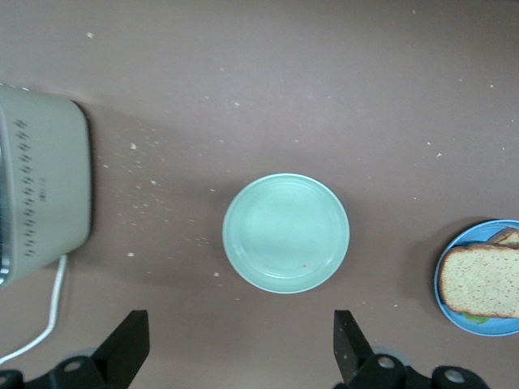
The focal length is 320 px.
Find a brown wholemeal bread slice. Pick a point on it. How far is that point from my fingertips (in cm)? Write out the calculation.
Where the fingertips would meet: at (242, 316), depth ≈ 16.4 cm
Brown wholemeal bread slice: at (478, 284), depth ≈ 46.5 cm
Ahead = object depth − fingertip depth = 46.5 − 16.4 = 30.1 cm
Right of the fingertips ≈ 33.4 cm
Down from the fingertips ≈ 6.7 cm
Total distance = √(ahead² + right² + down²) = √(30.1² + 33.4² + 6.7²) = 45.5 cm
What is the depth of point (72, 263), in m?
0.549
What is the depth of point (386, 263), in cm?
52.3
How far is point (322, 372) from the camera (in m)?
0.565
